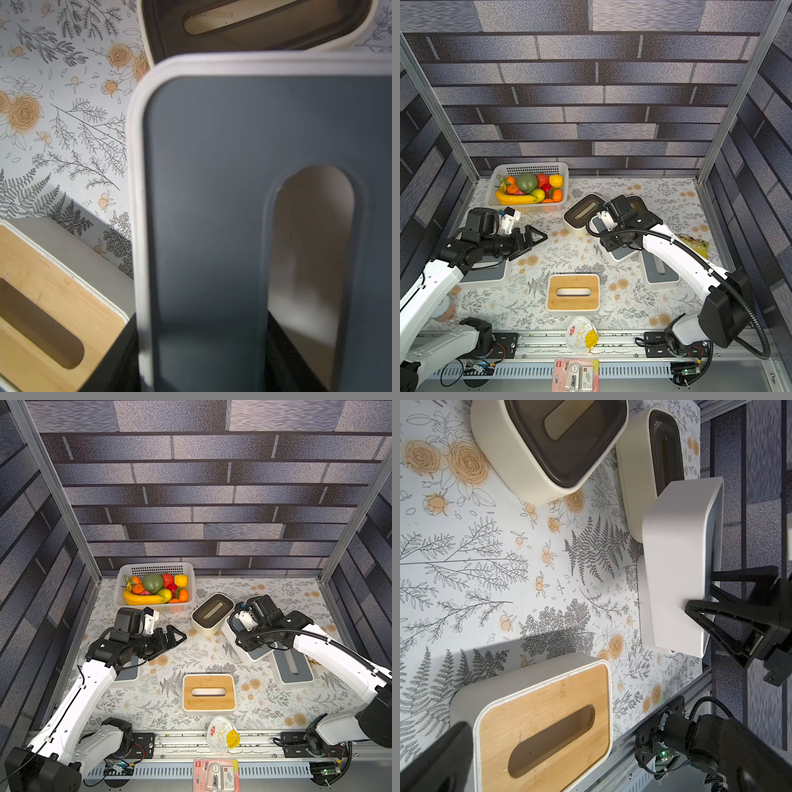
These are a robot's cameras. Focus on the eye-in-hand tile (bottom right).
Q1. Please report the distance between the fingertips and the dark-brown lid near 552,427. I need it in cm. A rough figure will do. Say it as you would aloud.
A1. Twenty-six centimetres

